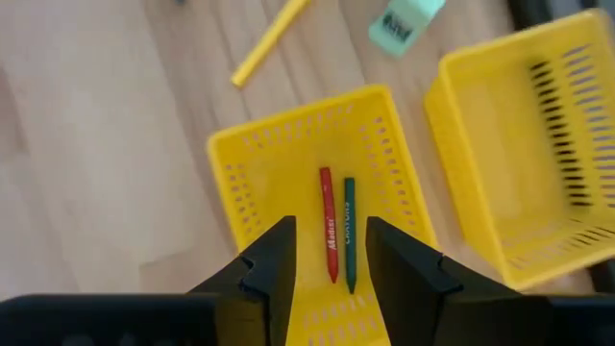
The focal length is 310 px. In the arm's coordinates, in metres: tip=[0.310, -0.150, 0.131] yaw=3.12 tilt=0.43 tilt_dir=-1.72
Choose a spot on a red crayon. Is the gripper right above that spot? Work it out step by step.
Red crayon: pixel (329, 235)
Where the gripper would land: (310, 210)
Error right in the image ~ 0.013 m
Error up in the image ~ -0.019 m
Image right, in the arm's axes = (cos(yaw), sin(yaw)) = (cos(3.12), sin(3.12)) = (-1.000, 0.022)
Image up, in the arm's axes = (-sin(yaw), cos(yaw)) = (-0.022, -1.000)
Move = error right * image right + error up * image up = 0.013 * (-1.000, 0.022) + (-0.019) * (-0.022, -1.000) = (-0.013, 0.019) m
New position = tip + move = (0.310, -0.150) + (-0.013, 0.019) = (0.297, -0.131) m
Length of the move = sqrt((-0.013)**2 + 0.019**2) = 0.023 m
Lined up (within 0.02 m)? 0.023 >= 0.02, so no
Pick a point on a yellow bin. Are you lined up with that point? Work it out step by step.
Yellow bin: pixel (260, 163)
Where the gripper would land: (310, 210)
Error right in the image ~ -0.038 m
Error up in the image ~ 0.034 m
Image right, in the arm's axes = (cos(yaw), sin(yaw)) = (cos(3.12), sin(3.12)) = (-1.000, 0.022)
Image up, in the arm's axes = (-sin(yaw), cos(yaw)) = (-0.022, -1.000)
Move = error right * image right + error up * image up = -0.038 * (-1.000, 0.022) + 0.034 * (-0.022, -1.000) = (0.037, -0.035) m
New position = tip + move = (0.310, -0.150) + (0.037, -0.035) = (0.347, -0.185) m
Length of the move = sqrt(0.037**2 + (-0.035)**2) = 0.051 m
Lined up (within 0.02 m)? 0.051 >= 0.02, so no
